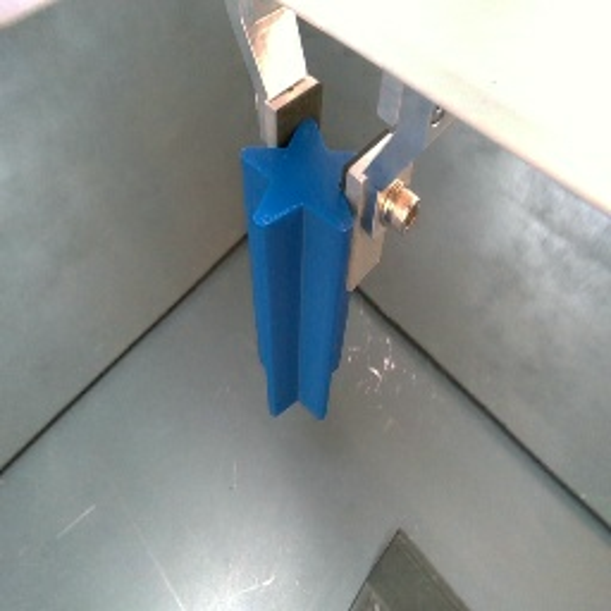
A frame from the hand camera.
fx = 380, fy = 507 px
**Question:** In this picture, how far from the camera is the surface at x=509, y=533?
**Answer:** Around 28.7 centimetres

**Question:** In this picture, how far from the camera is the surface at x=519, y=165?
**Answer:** Around 30.6 centimetres

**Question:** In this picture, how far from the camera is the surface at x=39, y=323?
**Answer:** Around 30.4 centimetres

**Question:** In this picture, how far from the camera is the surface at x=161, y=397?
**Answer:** Around 33.2 centimetres

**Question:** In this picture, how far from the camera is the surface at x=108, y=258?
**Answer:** Around 32.9 centimetres

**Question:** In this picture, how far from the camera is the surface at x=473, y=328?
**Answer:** Around 32.3 centimetres

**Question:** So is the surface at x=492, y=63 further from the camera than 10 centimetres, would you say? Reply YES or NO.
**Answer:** NO

